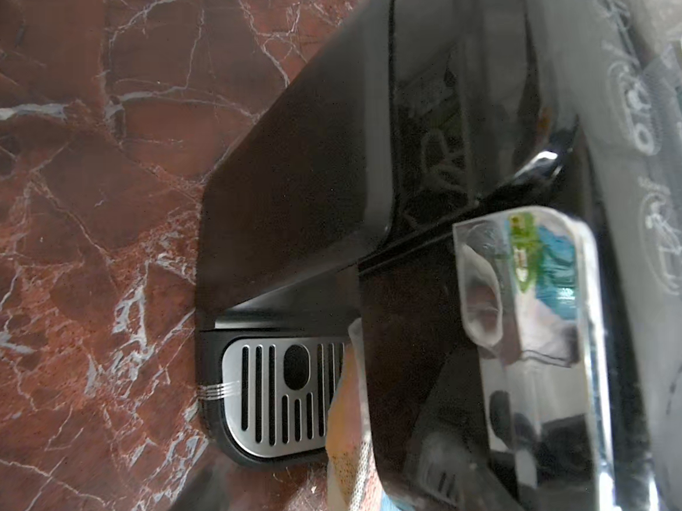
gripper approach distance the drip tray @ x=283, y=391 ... 5.2 in
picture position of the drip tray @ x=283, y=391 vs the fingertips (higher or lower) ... higher
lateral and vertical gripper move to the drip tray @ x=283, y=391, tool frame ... 1.6 in to the left / 4.0 in down
